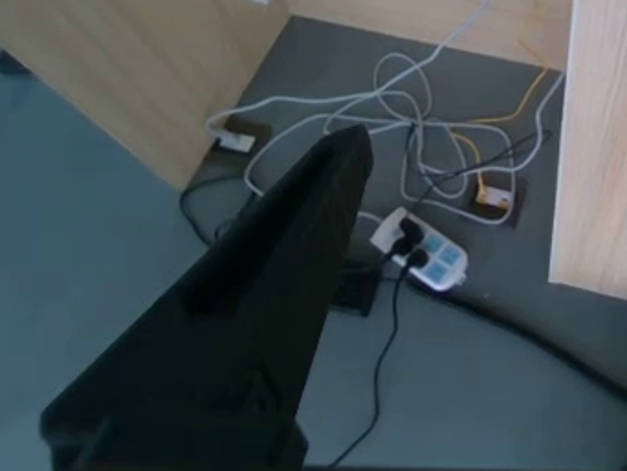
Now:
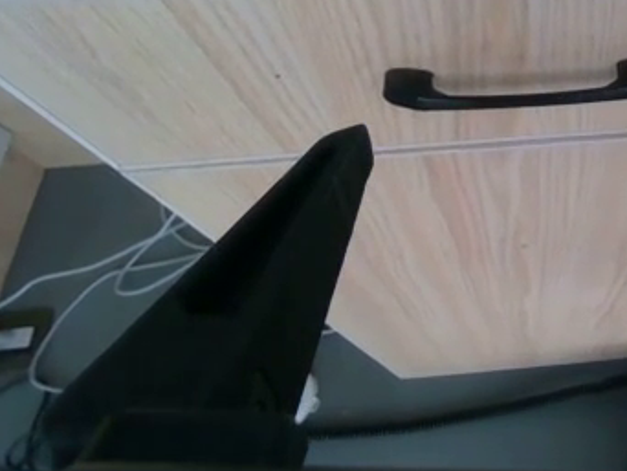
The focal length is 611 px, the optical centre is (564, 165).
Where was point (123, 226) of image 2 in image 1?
[344, 78]
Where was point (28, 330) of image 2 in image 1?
[250, 139]
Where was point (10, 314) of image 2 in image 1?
[241, 121]
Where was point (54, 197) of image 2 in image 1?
[296, 39]
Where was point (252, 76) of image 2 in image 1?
out of view
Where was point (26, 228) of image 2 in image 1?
[270, 57]
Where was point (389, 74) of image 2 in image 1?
out of view
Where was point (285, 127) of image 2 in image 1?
out of view
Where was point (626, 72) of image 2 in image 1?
out of view
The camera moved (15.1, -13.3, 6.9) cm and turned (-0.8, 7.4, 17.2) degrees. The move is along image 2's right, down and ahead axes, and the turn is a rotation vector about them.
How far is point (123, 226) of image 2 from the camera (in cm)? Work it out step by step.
Same point in image 1: (344, 78)
Lens distortion: small
Corrected for the turn = (344, 78) rotated by (0.8, -7.4, -17.2) degrees = (232, 149)
Disparity in x = 232 - 123 = 109 px
Pixels from centre = 232 - 564 = -332 px
Depth = (focal length * move right - pixels from centre * move ahead) / disparity = (611 * 15.1 - (-332) * 6.9) / 109 = (9226.1 - (-2290.8)) / 109 = 11516.9 / 109 = 105.7 cm
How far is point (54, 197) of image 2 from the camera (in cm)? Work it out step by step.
Same point in image 1: (296, 39)
Lens distortion: small
Corrected for the turn = (296, 39) rotated by (0.8, -7.4, -17.2) degrees = (167, 124)
Disparity in x = 167 - 54 = 113 px
Pixels from centre = 167 - 564 = -397 px
Depth = (focal length * move right - pixels from centre * move ahead) / disparity = (611 * 15.1 - (-397) * 6.9) / 113 = (9226.1 - (-2739.3)) / 113 = 11965.4 / 113 = 105.9 cm
